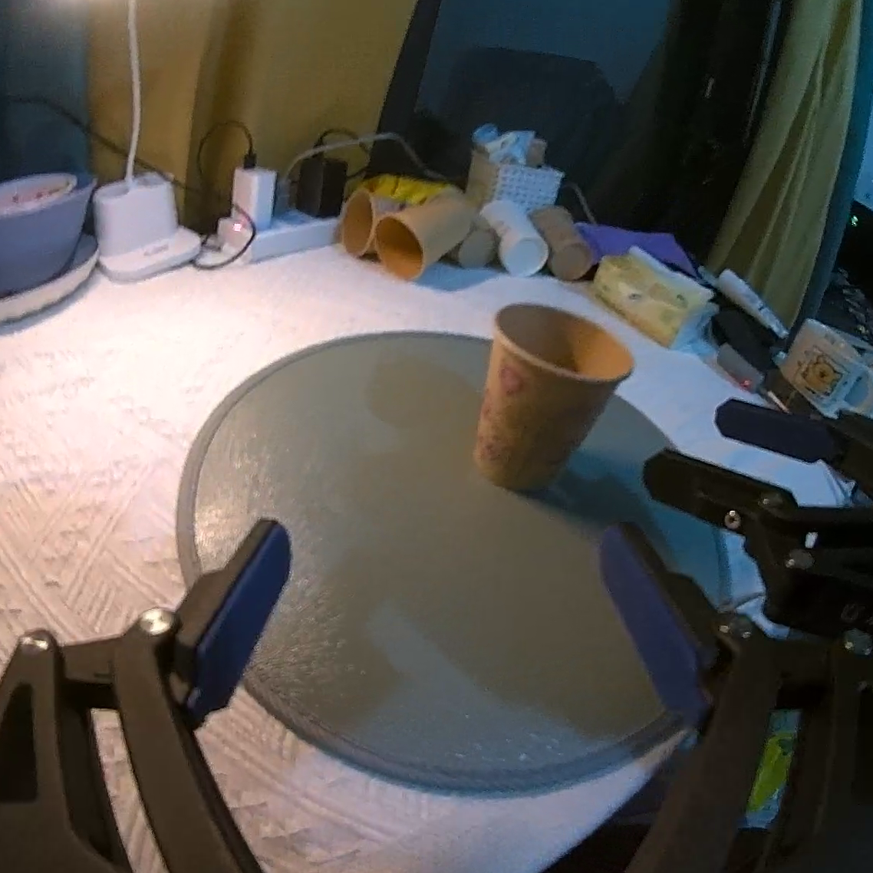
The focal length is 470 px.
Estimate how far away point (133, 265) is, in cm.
34.5
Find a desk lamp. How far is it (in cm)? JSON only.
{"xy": [140, 236], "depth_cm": 36.3}
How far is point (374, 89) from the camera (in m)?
0.448
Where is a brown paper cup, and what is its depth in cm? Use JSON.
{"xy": [519, 433], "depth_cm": 22.2}
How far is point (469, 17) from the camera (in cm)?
49.6
